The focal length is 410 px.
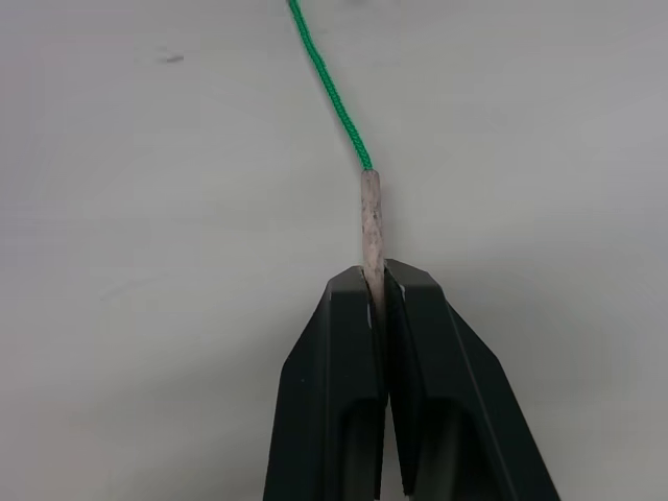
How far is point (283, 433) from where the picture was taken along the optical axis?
0.193ft

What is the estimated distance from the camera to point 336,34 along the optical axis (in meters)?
0.12

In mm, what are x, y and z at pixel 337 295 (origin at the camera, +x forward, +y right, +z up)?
(74, 1, -9)

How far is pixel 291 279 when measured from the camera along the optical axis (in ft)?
0.33

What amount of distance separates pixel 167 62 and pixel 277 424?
11.1 cm

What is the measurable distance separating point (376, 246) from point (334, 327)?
29mm

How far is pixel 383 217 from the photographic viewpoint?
10.3cm

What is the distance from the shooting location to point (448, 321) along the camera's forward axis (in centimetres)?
6.9

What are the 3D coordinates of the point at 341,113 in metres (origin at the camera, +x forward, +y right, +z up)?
(0.110, 0.002, 0.036)

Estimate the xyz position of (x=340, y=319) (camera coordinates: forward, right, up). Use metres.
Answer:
(0.069, 0.001, -0.012)

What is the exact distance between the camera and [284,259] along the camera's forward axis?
4.06 inches

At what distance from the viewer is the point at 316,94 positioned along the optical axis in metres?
0.12

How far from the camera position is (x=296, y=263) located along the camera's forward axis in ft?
0.34

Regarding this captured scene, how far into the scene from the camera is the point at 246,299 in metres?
0.10
